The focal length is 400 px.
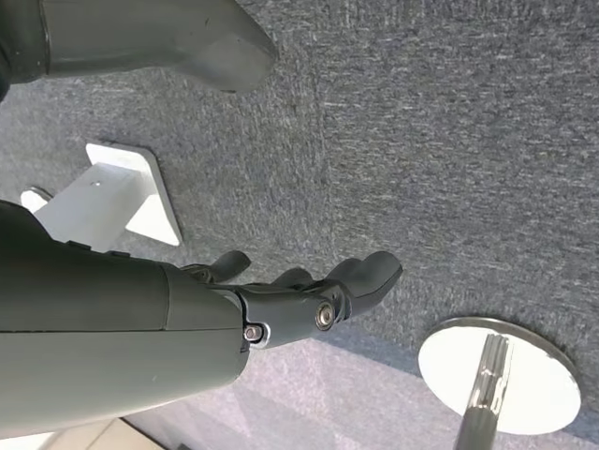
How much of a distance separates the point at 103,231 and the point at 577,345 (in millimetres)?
1000

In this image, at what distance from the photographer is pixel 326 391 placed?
1183mm

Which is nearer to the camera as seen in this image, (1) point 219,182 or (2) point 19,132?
(1) point 219,182

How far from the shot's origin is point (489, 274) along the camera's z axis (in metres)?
0.713

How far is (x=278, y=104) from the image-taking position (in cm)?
74.1

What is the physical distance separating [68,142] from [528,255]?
1.206 meters

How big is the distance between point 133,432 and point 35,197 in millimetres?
1789

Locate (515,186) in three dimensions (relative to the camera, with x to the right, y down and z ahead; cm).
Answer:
(32.2, -5.8, 61.2)

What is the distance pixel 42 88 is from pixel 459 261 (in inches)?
45.51

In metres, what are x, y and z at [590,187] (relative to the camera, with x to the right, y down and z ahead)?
(0.400, -0.051, 0.567)

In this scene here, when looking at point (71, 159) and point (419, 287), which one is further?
point (71, 159)

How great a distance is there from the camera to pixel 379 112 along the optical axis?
2.145 feet

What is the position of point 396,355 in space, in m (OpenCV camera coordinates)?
(0.226, 0.307, 0.948)

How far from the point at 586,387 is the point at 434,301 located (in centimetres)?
29.8

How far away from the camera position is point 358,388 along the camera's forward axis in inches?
42.99

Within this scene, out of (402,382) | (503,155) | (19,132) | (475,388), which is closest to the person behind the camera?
(503,155)

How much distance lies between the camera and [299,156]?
2.558 ft

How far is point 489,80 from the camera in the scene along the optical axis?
55.5cm

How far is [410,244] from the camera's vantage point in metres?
0.763

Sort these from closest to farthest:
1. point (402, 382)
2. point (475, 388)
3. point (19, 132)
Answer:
point (475, 388) < point (402, 382) < point (19, 132)

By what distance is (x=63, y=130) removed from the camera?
1.146 metres

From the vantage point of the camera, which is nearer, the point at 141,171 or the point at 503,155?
the point at 503,155

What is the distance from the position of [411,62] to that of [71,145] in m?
1.018
